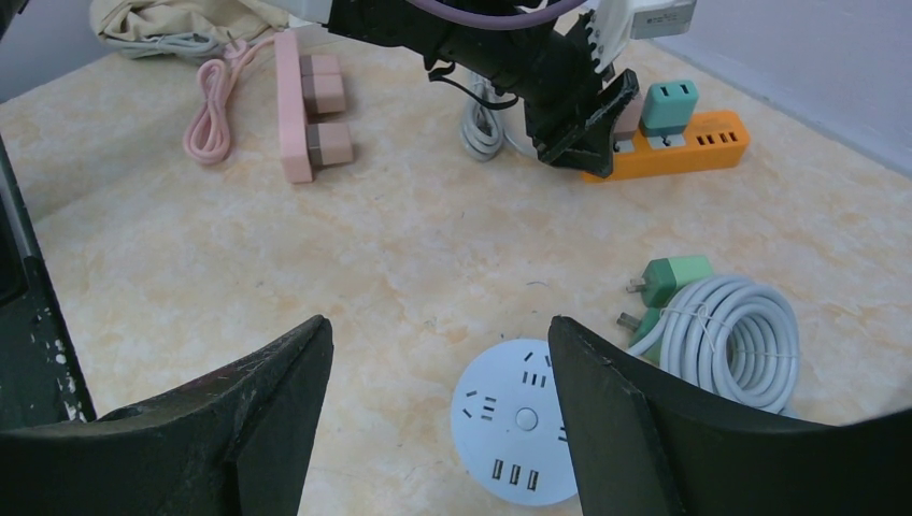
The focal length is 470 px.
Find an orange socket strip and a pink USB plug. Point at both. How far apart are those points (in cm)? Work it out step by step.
Orange socket strip: pixel (716, 139), depth ~ 44.1 cm
Pink USB plug: pixel (314, 145), depth ~ 47.6 cm
Difference in the image plane ~ 39.4 cm
Depth difference = 47.6 - 44.1 = 3.5 cm
Straight-line distance = sqrt(difference in the image plane**2 + depth difference**2) = sqrt(39.4**2 + 3.5**2) = 39.6 cm
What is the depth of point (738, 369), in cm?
33.3
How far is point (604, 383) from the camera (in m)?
0.097
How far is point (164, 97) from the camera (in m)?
0.606
